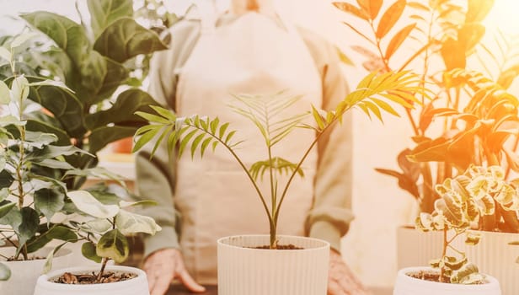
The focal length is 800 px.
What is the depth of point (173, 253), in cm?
175.9
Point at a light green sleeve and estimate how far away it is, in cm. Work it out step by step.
Pixel: (161, 160)
Endpoints: (152, 251), (176, 24)
Apparent span = sqrt((176 - 152)^2 + (251 - 24)^2) = 228 px
Physical span: about 51.0 cm
Depth = focal length * physical span / apparent span = 800 * 51.0 / 228 = 178.9 cm
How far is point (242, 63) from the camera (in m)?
1.79
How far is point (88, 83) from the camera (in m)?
1.64
